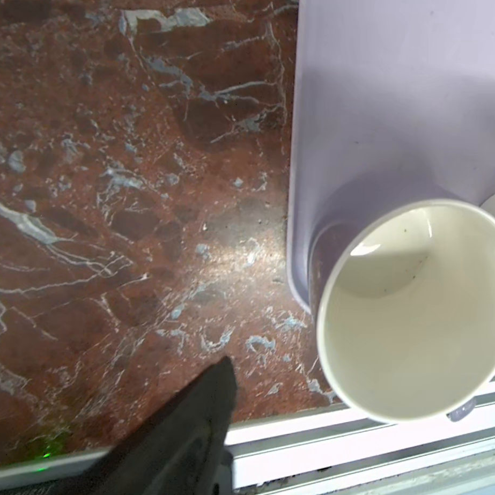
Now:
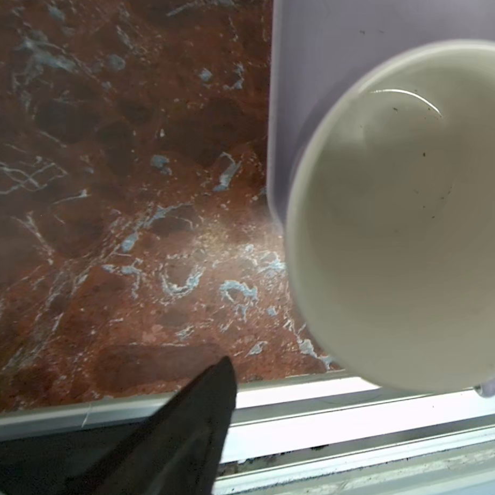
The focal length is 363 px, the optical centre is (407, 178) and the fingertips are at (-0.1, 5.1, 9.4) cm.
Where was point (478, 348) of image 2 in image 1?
[443, 383]
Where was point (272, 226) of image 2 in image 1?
[288, 292]
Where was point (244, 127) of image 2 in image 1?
[267, 218]
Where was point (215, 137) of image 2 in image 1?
[245, 227]
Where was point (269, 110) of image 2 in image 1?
[288, 208]
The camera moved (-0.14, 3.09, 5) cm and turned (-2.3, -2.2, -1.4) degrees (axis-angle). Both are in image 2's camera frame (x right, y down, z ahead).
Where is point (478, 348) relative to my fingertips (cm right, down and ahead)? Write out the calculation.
In image 1: (443, 383)
Lens distortion: small
With the camera's turn undone = (443, 383) rotated by (2.3, 2.2, 1.4) degrees = (451, 366)
Parallax in x = 451 - 478 = -27 px
Pixels from centre = 451 - 407 = 44 px
Depth = (focal length · move right - pixels from centre · move ahead) / parallax = (363 · (-0.14) - 44 · 5) / (-27) = (-50.82 - 220) / (-27) = -270.82 / (-27) = 10.0 cm
Right of the camera ≈ 1.9 cm
Down from the camera ≈ 4.4 cm
From the fingertips = (right, down, depth) - fingertips = (1.9, 4.4, 10.0) - (-0.1, 5.1, 9.4) = (2.0, -0.7, 0.6) cm
Between the fingers? maybe
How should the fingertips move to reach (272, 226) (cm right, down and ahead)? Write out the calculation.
In image 1: (288, 292)
Lens distortion: small, but non-square pixels can throw off triangulation
Estimated depth ≈ 16.6 cm
Right of the camera = (x - centre x) · depth / focal length = (272 - 407) · 16.6 / 363 = -6.2 cm
Down from the camera = (y - centre y) · depth / focal length = (226 - 178) · 16.6 / 363 = 2.2 cm
From the fingertips = (right, down, depth) - fingertips = (-6.2, 2.2, 16.6) - (-0.1, 5.1, 9.4) = (-6.1, -2.9, 7.2) cm
Between the fingers? no
